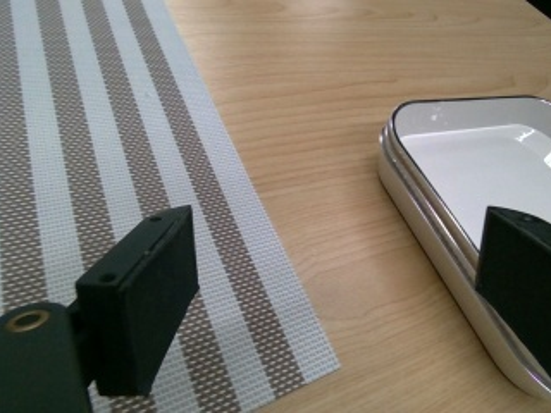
Q: Identify the one closer to the camera: the placemat at (69, 129) or pixel (162, 221). Reply in plain English.
A: Of the placemat at (69, 129) and pixel (162, 221), the lower depth value goes to pixel (162, 221).
Q: distance camera pixel (290, 307)
Roughly is fine. Reply in plain English.
A: In camera coordinates, pixel (290, 307) has a depth of 140 mm.
Q: Say whether pixel (443, 71) is located less than 100 mm from the camera that shot this. (yes/no)
A: no
Q: distance the placemat at (69, 129) and pixel (443, 71)
Roughly is fine. Reply in plain English.
A: Between the placemat at (69, 129) and pixel (443, 71), the distance is 260 mm.
Q: Report the depth value at pixel (546, 252). Roughly is fine. Reply in plain English.
A: As far as I can tell, pixel (546, 252) is 71 mm from the camera.
Q: Estimate the real-world distance between pixel (546, 252) and pixel (162, 221). Roughly is fine. Reply in plain English.
A: Straight-line distance, pixel (546, 252) to pixel (162, 221): 84 mm.
